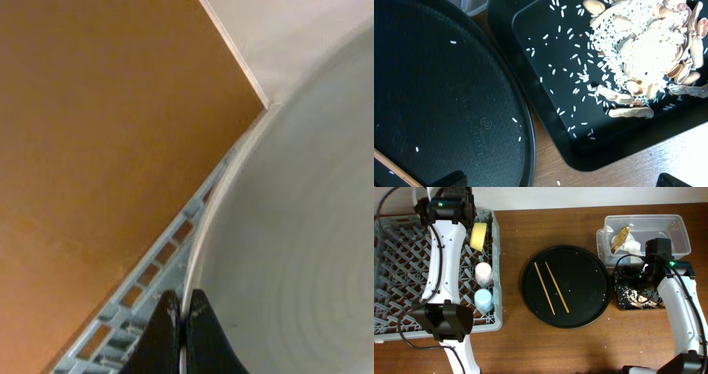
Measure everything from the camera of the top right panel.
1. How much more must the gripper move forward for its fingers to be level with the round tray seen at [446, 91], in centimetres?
Roughly 14.7 centimetres
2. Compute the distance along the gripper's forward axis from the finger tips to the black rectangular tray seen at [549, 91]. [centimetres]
Roughly 13.8 centimetres
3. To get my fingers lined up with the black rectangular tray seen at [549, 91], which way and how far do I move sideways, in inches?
Left 0.5 inches
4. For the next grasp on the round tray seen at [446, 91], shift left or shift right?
Left
